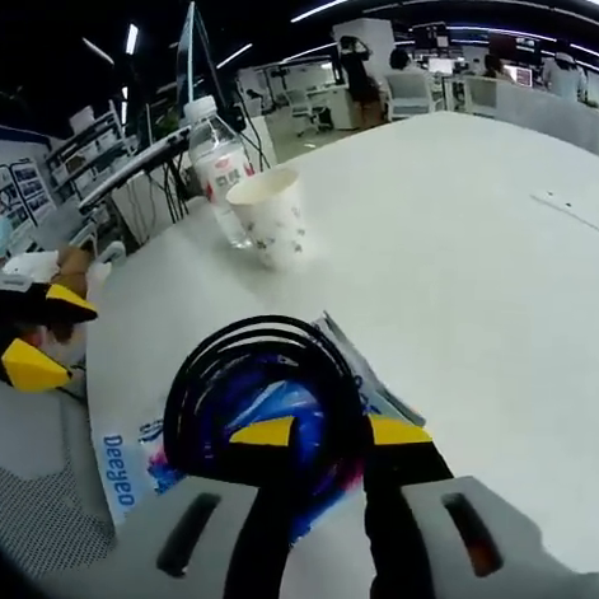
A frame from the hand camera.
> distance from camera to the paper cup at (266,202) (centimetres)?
19 cm
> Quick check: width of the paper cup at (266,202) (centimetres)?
5 cm
